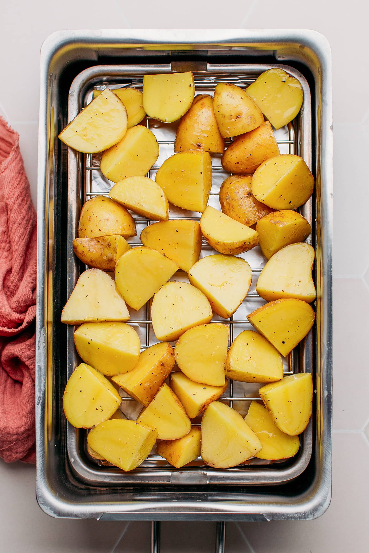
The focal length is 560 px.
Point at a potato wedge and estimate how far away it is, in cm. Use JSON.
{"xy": [123, 442], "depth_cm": 39.0}
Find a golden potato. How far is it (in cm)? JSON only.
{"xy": [200, 128], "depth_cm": 40.0}
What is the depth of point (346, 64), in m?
0.457
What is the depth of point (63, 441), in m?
0.416
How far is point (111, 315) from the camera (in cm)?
40.0
